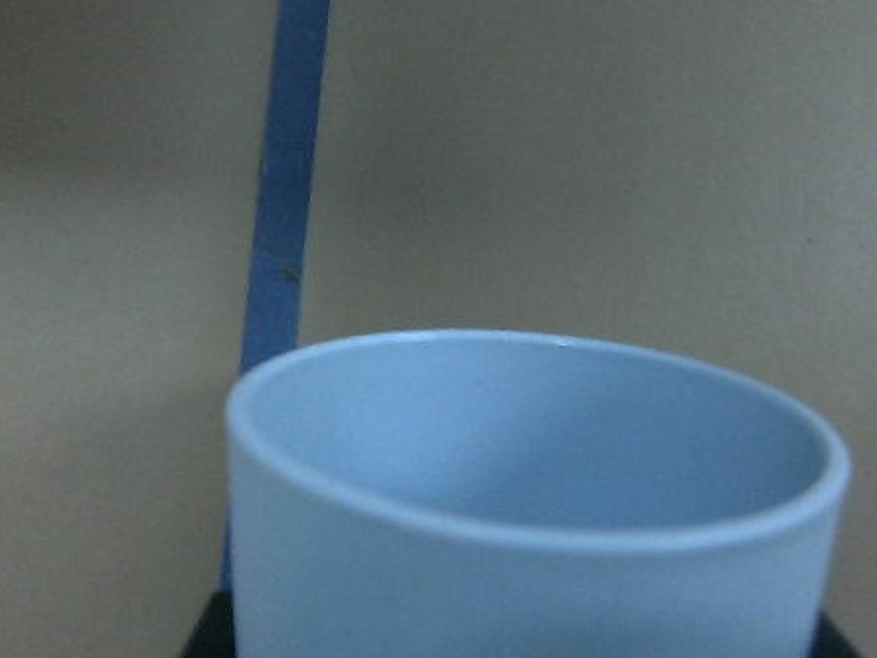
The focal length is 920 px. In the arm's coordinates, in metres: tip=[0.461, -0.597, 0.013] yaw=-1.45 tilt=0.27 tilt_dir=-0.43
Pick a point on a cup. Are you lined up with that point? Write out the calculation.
Cup: at (528, 562)
Where the gripper would land: (500, 617)
Offset right in the image ≈ -0.007 m (as if seen from straight overhead; perspective puts the point's pixel right of the landing spot)
Offset up in the image ≈ 0.018 m
Image right, in the arm's axes = (cos(yaw), sin(yaw)) = (cos(-1.45), sin(-1.45)) = (0.121, -0.993)
Image up, in the arm's axes = (-sin(yaw), cos(yaw)) = (0.993, 0.121)
Move = offset right · image right + offset up · image up = -0.007 · (0.121, -0.993) + 0.018 · (0.993, 0.121) = (0.017, 0.009) m
New position = tip + move = (0.461, -0.597) + (0.017, 0.009) = (0.478, -0.588) m
Distance to move = √(0.017² + 0.009²) = 0.019 m
Lined up (within 0.02 m)? 0.019 < 0.02, so yes
